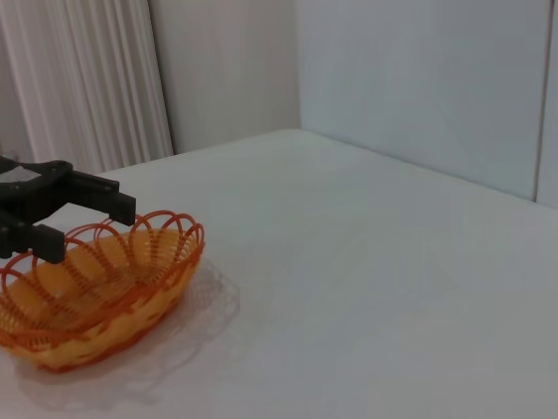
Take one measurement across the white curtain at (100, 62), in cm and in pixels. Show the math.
Physical span ≈ 46.5 cm
Endpoints: (14, 77), (155, 53)
Span in pixels = sqrt((155 - 14)^2 + (77 - 53)^2) = 143 px
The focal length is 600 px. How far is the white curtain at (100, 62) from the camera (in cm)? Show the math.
Distance from the camera = focal length * physical span / span in pixels = 600 * 46.5 / 143 = 195.1 cm
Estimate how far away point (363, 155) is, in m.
0.74
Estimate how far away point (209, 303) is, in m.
0.45
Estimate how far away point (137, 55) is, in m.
1.96
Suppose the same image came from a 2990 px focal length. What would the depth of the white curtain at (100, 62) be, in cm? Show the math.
Distance from the camera = focal length * physical span / span in pixels = 2990 * 46.5 / 143 = 972.3 cm
